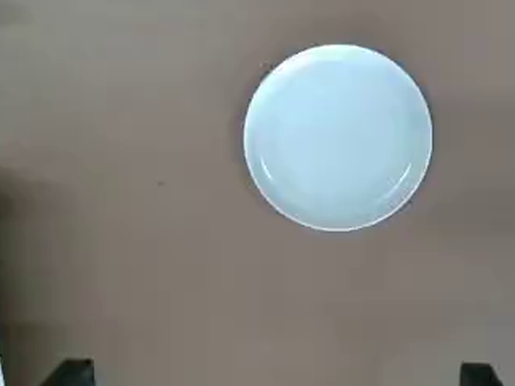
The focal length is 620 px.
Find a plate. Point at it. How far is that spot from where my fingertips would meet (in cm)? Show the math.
Where the fingertips would meet: pixel (280, 372), depth ≈ 15.6 cm
Plate: pixel (337, 123), depth ≈ 61.2 cm
Forward = object depth - fingertip depth = 61.2 - 15.6 = 45.6 cm
Right of the fingertips ≈ 3.2 cm
Down from the fingertips ≈ -9.8 cm
Total distance = √(forward² + right² + down²) = √(45.6² + 3.2² + (-9.8)²) = 46.8 cm
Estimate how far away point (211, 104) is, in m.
0.618
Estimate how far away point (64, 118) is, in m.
0.620
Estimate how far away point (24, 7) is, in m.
0.599
